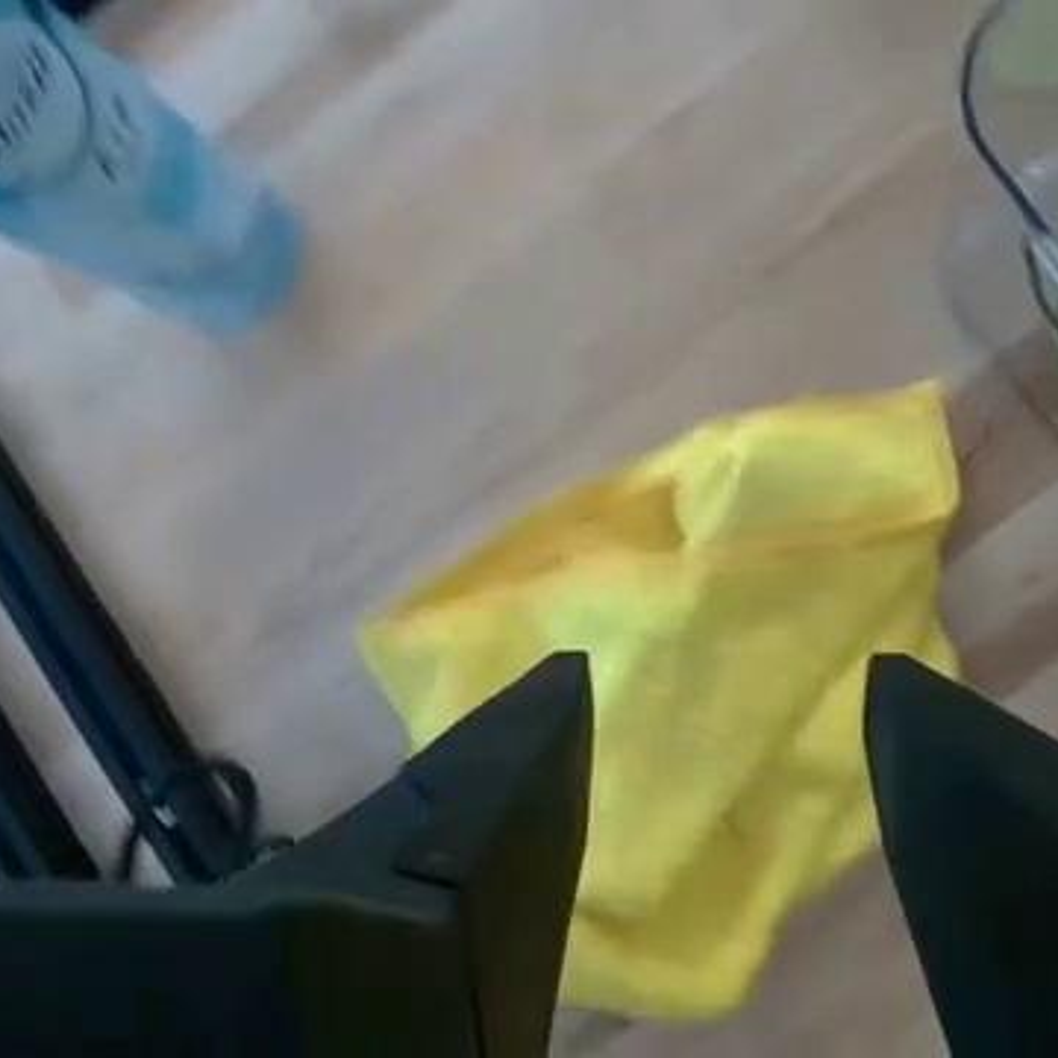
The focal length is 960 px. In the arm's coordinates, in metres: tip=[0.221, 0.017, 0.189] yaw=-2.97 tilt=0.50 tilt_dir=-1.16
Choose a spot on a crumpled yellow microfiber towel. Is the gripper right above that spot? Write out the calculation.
Crumpled yellow microfiber towel: pixel (677, 630)
Where the gripper would land: (765, 680)
Gap right in the image ~ -0.024 m
Gap up in the image ~ 0.013 m
Image right, in the arm's axes = (cos(yaw), sin(yaw)) = (cos(-2.97), sin(-2.97)) = (-0.985, -0.171)
Image up, in the arm's axes = (-sin(yaw), cos(yaw)) = (0.171, -0.985)
Move = gap right * image right + gap up * image up = -0.024 * (-0.985, -0.171) + 0.013 * (0.171, -0.985) = (0.026, -0.009) m
Target = tip + move = (0.221, 0.017) + (0.026, -0.009) = (0.247, 0.008) m
Length of the move = sqrt(0.026**2 + (-0.009)**2) = 0.028 m
Lined up (within 0.02 m)? 0.028 >= 0.02, so no
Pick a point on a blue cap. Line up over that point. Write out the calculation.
Blue cap: pixel (63, 133)
Where the gripper would land: (765, 680)
Gap right in the image ~ -0.175 m
Gap up in the image ~ 0.139 m
Image right, in the arm's axes = (cos(yaw), sin(yaw)) = (cos(-2.97), sin(-2.97)) = (-0.985, -0.171)
Image up, in the arm's axes = (-sin(yaw), cos(yaw)) = (0.171, -0.985)
Move = gap right * image right + gap up * image up = -0.175 * (-0.985, -0.171) + 0.139 * (0.171, -0.985) = (0.196, -0.107) m
Target = tip + move = (0.221, 0.017) + (0.196, -0.107) = (0.417, -0.090) m
Length of the move = sqrt(0.196**2 + (-0.107)**2) = 0.223 m
Lined up to begin with (within 0.02 m)? 0.223 >= 0.02, so no
